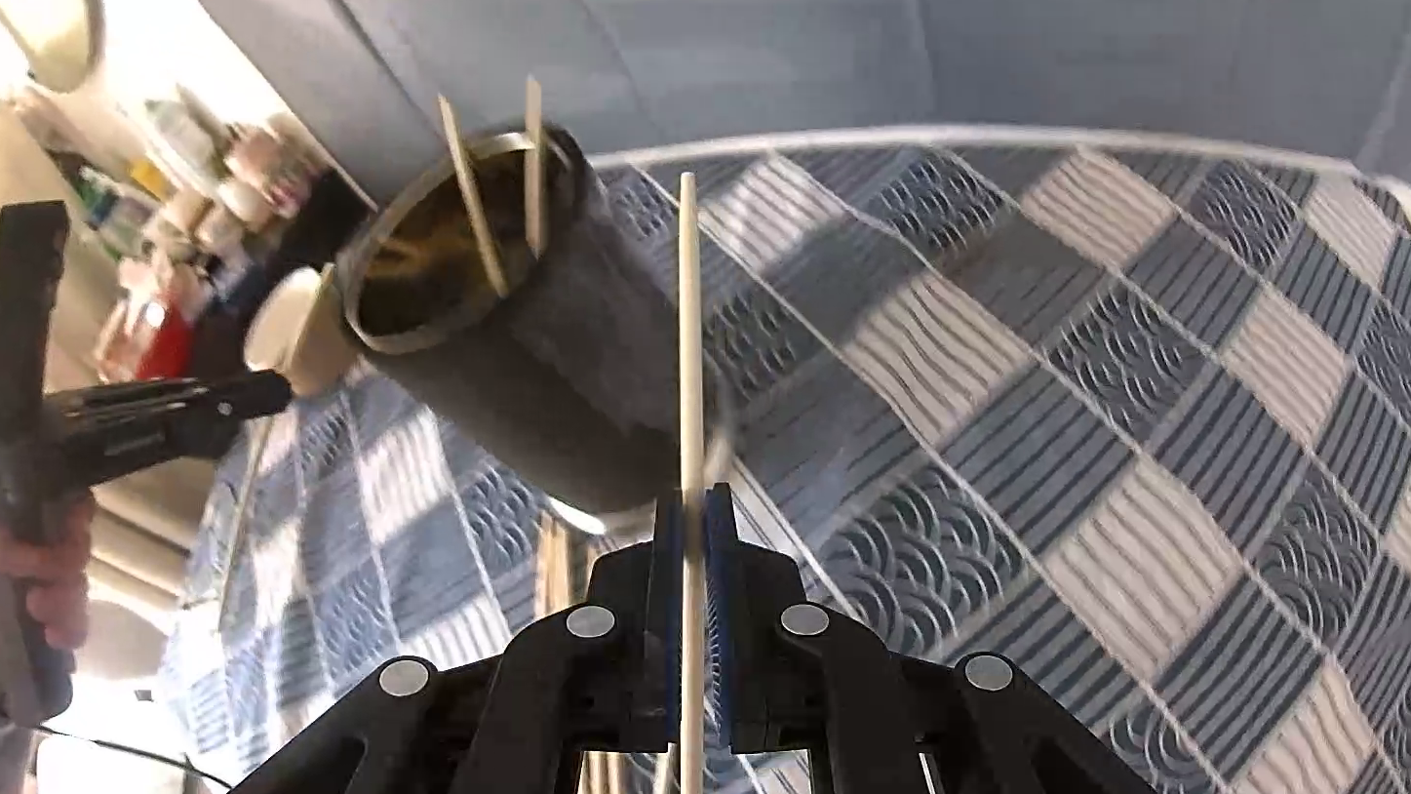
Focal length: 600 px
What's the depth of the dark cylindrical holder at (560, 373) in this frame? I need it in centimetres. 19.2 centimetres
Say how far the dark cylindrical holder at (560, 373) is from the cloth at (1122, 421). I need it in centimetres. 24.4 centimetres
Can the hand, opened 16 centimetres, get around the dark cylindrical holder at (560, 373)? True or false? True
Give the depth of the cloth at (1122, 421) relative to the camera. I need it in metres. 0.219 metres
